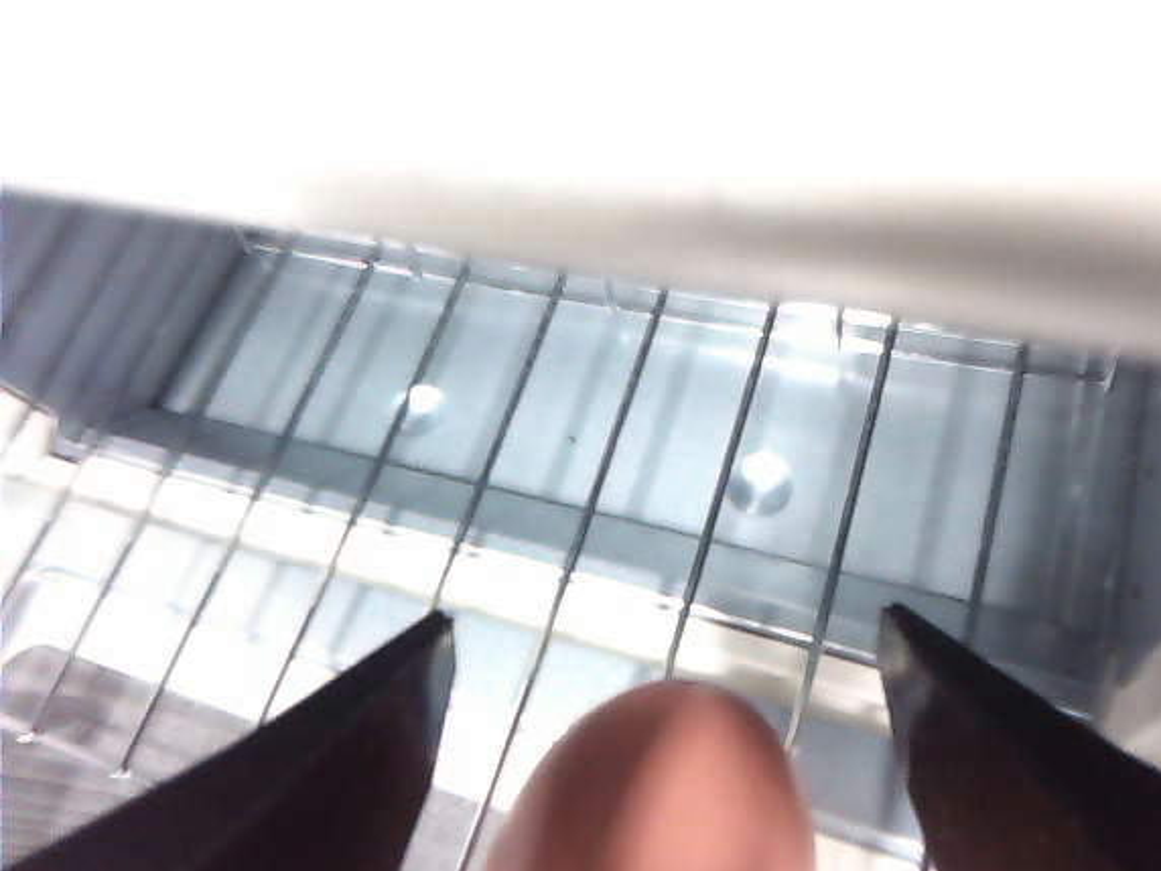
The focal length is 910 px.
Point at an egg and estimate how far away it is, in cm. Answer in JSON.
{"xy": [650, 809], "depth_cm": 12.8}
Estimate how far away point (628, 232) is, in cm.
6.6
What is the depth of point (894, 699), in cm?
11.4
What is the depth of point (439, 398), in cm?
26.0
